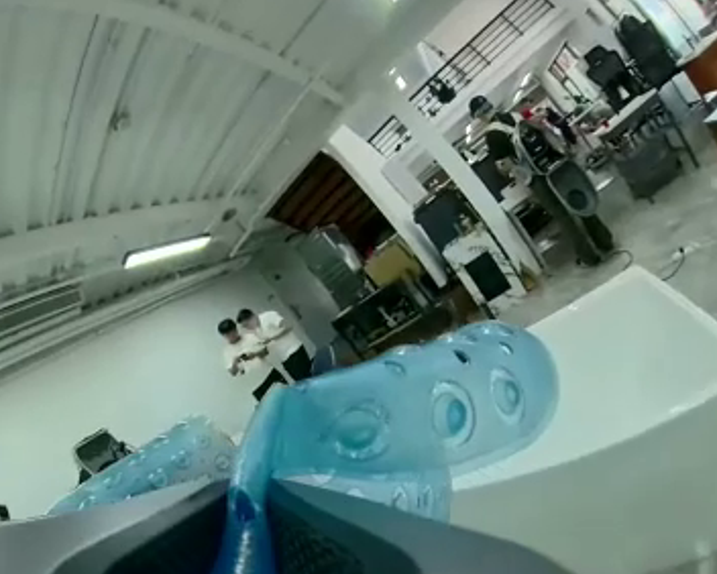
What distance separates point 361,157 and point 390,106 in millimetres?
1243

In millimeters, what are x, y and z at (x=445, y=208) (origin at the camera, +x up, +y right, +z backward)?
(872, 982, -3623)

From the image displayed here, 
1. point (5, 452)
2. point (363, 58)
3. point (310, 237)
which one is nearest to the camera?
point (5, 452)

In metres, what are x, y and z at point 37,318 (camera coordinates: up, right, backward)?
(-0.186, -2.725, -1.719)

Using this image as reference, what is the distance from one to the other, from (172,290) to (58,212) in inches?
82.44

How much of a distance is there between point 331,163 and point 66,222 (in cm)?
342.7

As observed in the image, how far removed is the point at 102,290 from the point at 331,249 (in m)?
2.965

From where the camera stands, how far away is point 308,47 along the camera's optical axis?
92.87 inches

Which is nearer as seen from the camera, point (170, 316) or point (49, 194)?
point (49, 194)

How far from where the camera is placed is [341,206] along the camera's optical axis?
491.5 centimetres

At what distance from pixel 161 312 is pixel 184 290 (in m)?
0.549

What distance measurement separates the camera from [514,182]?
2.942m

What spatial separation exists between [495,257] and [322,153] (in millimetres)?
2591

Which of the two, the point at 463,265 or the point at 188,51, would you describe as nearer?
the point at 188,51

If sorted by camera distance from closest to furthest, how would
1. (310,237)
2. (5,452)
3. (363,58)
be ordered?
(5,452) → (363,58) → (310,237)

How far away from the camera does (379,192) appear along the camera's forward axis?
3959 millimetres

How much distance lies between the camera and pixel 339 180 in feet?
14.989

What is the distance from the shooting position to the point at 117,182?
73.06 inches

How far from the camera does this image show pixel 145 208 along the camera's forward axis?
2.376 m

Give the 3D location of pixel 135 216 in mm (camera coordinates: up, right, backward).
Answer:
(703, -1909, -2254)

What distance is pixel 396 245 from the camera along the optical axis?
3689 mm

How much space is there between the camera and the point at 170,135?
196.8 cm

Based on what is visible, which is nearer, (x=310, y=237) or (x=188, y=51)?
(x=188, y=51)
